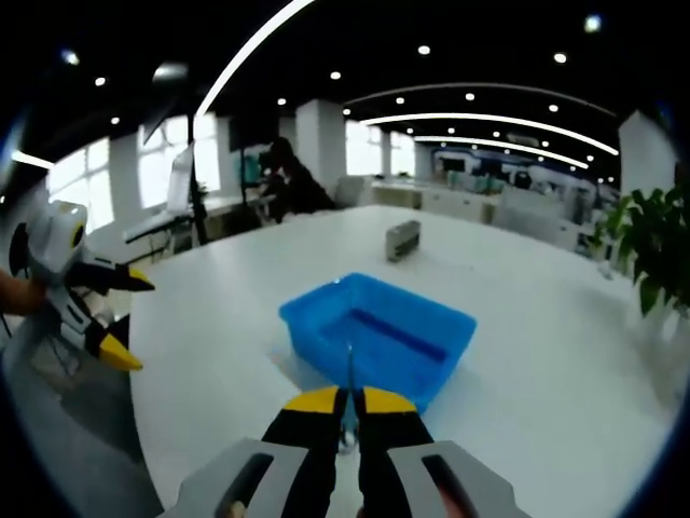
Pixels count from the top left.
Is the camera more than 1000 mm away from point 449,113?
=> yes
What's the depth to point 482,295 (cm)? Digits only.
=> 34.1
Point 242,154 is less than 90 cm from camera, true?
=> no
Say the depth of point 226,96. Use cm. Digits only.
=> 264.9
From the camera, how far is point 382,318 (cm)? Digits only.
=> 27.9
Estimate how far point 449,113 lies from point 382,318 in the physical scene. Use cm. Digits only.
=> 449.8
